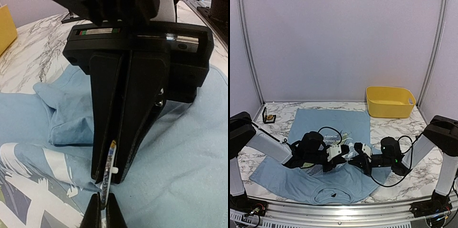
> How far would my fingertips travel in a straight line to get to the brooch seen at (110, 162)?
From the end effector fingertips to the brooch seen at (110, 162) it is 1.1 inches.
